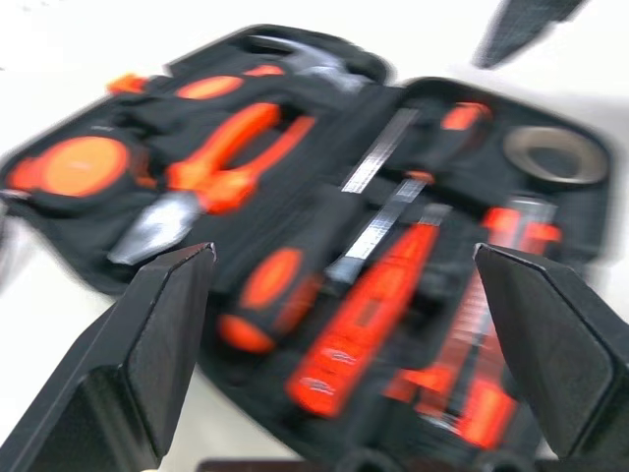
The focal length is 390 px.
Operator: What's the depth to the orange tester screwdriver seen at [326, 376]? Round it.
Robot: Estimated at 15 cm.
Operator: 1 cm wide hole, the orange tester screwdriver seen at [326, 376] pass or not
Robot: no
